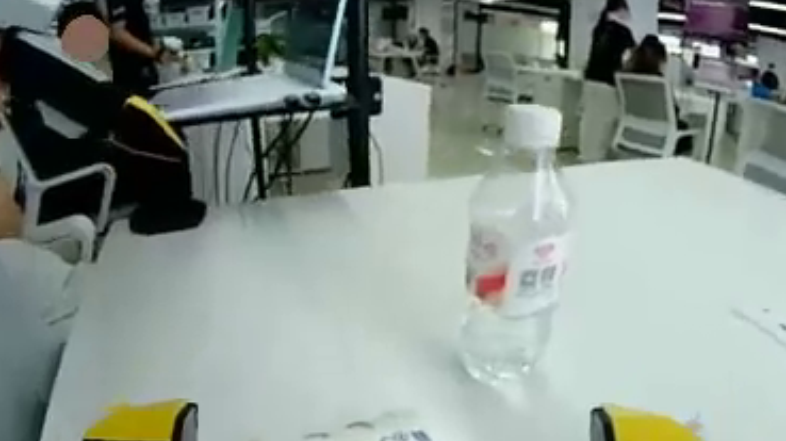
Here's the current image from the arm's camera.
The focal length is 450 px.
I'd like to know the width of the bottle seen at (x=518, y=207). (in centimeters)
roughly 5.6 cm
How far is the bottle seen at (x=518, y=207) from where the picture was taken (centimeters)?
The camera is 23.4 cm from the bottle seen at (x=518, y=207).
